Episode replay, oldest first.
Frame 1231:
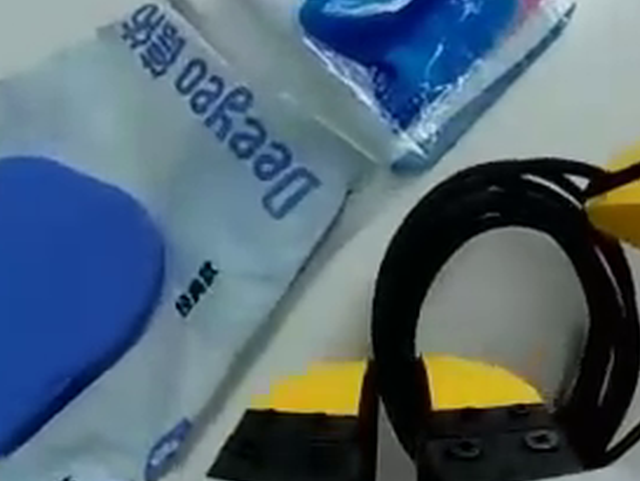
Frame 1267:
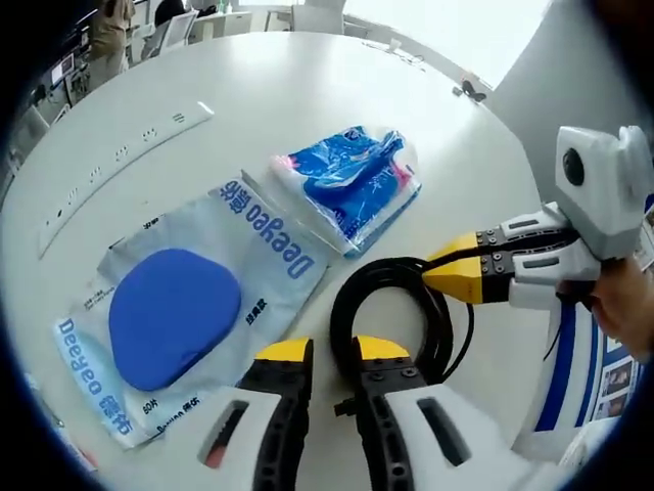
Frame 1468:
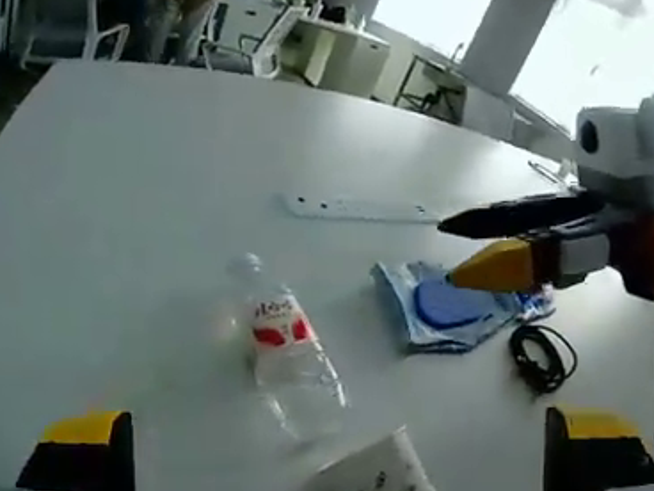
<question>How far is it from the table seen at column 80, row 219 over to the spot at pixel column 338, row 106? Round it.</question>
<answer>Approximately 76 cm.</answer>
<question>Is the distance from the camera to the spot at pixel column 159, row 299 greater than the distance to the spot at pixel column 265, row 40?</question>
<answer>No</answer>
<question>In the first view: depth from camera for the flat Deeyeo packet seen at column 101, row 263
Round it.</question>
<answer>It's 13 cm away.</answer>
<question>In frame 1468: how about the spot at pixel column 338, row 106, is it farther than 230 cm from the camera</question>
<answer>No</answer>
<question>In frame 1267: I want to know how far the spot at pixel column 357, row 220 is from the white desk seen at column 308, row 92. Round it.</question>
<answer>Best guess: 24 cm.</answer>
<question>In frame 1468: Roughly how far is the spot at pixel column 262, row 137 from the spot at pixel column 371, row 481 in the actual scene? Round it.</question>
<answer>About 57 cm.</answer>
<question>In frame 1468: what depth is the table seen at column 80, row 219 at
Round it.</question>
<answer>It's 35 cm away.</answer>
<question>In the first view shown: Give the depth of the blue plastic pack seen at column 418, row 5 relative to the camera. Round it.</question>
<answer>Roughly 16 cm.</answer>
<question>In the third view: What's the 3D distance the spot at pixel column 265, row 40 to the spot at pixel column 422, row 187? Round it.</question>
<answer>Somewhere around 162 cm.</answer>
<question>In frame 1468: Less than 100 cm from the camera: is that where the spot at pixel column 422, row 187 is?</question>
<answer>Yes</answer>
